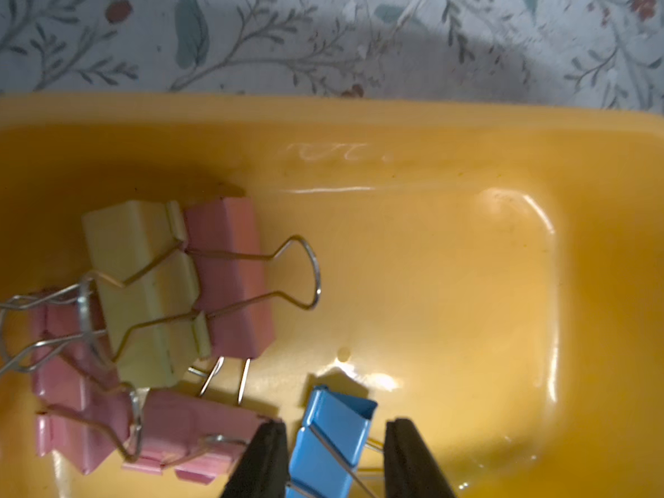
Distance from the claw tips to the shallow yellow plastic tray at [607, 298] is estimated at 13.9cm.
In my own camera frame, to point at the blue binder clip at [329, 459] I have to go down.
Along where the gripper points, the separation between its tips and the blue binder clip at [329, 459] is 3.0cm.
